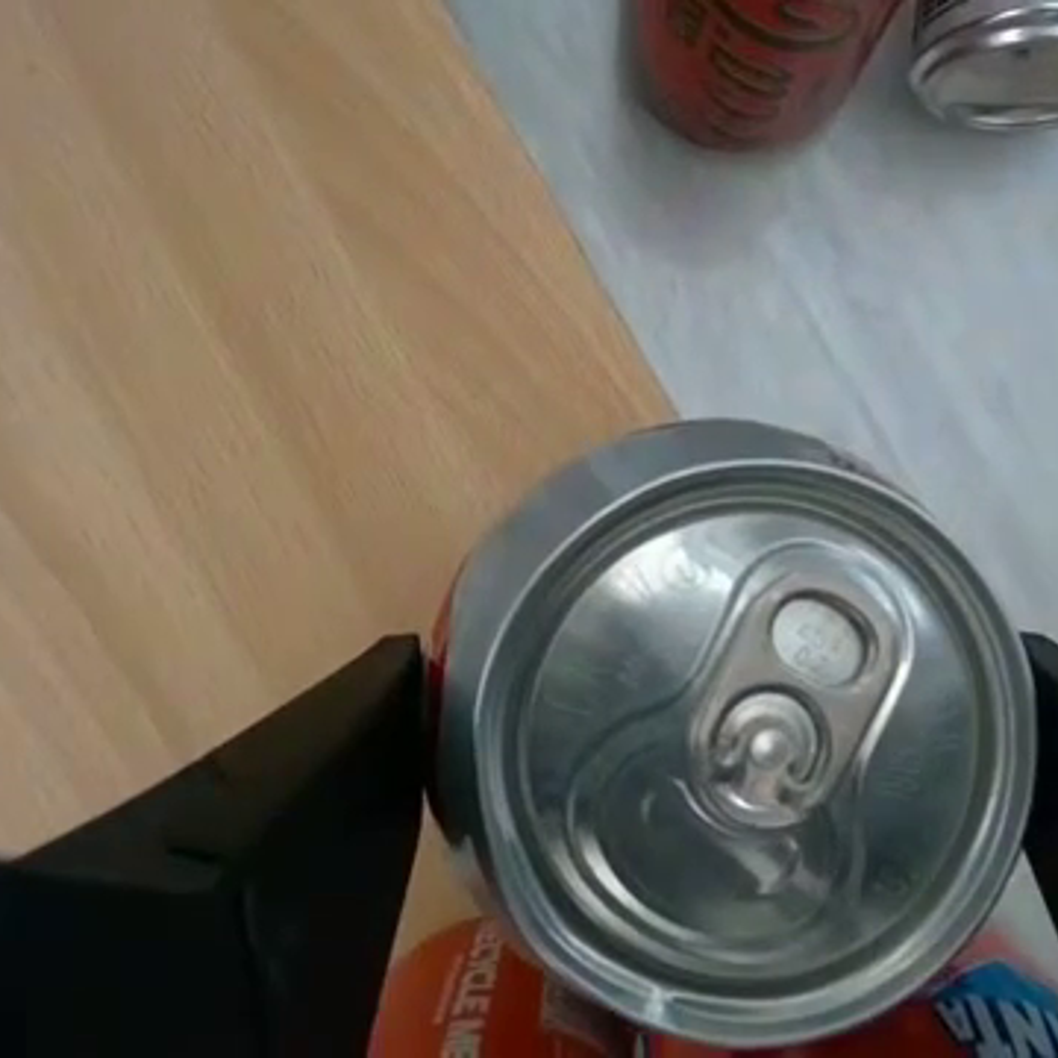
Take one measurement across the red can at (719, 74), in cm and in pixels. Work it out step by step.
Real size ≈ 5.2 cm
Endpoints: (645, 74), (856, 74)
Size in pixels = 856 - 645 = 211 px
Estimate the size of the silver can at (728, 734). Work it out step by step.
Real size ≈ 5.7 cm
Endpoints: (509, 515), (950, 956)
Size in pixels = √((950 - 509)² + (956 - 515)²) = 624 px
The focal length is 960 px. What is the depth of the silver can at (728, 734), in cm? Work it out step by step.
Distance = focal length · real size / size in pixels = 960 · 5.7 / 624 = 8.8 cm
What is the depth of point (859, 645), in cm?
8.6
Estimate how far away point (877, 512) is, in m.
0.087
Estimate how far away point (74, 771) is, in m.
0.203
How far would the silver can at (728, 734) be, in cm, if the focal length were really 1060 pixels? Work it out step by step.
Distance = focal length · real size / size in pixels = 1060 · 5.7 / 624 = 9.7 cm
